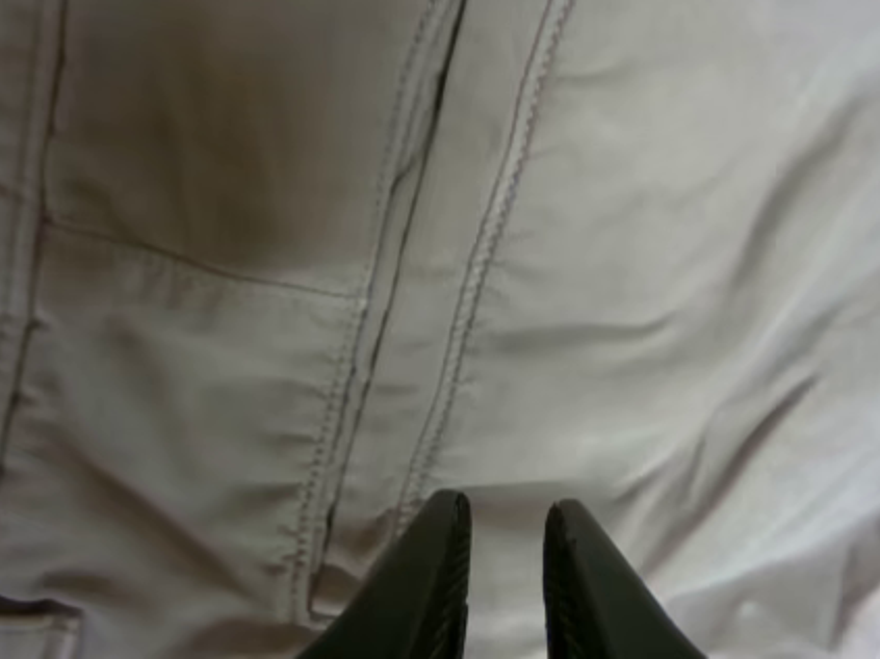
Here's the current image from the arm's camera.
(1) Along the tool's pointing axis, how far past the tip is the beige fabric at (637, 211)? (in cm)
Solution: 6.1 centimetres
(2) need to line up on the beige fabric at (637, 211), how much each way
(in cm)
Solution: 2.6 centimetres to the right / 2.5 centimetres up
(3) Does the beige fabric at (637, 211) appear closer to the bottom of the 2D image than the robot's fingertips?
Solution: no
